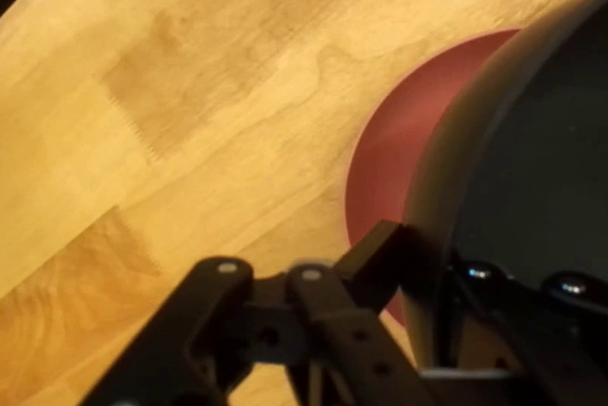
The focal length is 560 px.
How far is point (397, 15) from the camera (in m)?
0.323
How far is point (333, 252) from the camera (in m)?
0.366
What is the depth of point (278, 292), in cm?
12.0
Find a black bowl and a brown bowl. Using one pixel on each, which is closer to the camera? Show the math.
Black bowl: pixel (597, 142), depth ≈ 18.4 cm
Brown bowl: pixel (388, 158), depth ≈ 29.1 cm
Comparison: 18.4 < 29.1
Closer to the camera: black bowl
